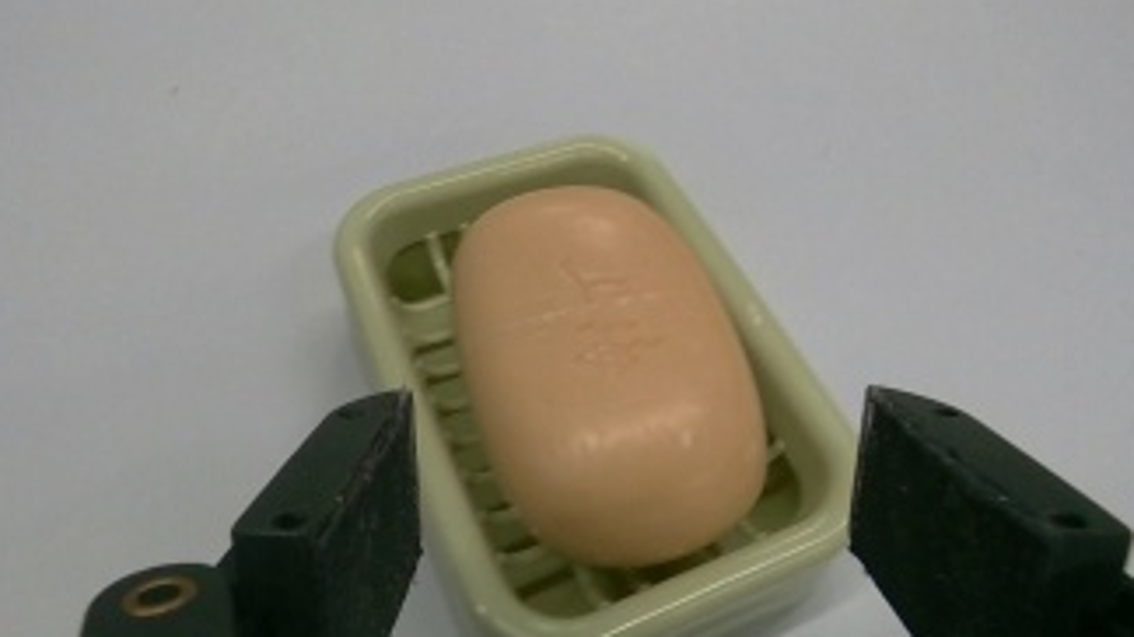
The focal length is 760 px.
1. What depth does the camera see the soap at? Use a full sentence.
Relative to the camera, the soap sits at a depth of 14.1 cm.
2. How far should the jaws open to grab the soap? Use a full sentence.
Edge to edge, the soap spans 5.5 cm.
